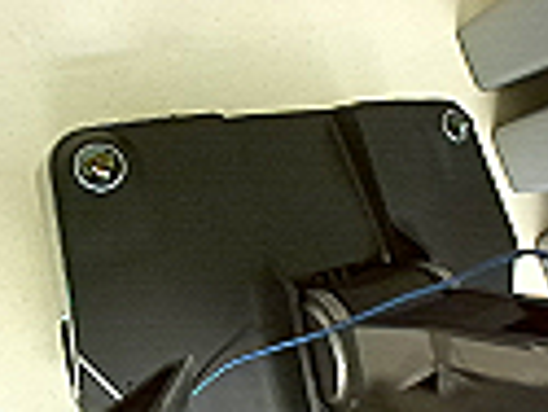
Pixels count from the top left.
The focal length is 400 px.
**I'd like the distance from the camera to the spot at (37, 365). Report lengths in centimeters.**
60.3cm

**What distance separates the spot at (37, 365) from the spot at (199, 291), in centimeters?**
37.2cm

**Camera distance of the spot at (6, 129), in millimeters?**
645mm

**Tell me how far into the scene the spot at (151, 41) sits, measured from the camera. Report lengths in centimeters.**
77.4cm

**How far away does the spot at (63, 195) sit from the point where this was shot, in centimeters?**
40.8cm

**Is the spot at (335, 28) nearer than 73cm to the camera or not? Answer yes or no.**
No

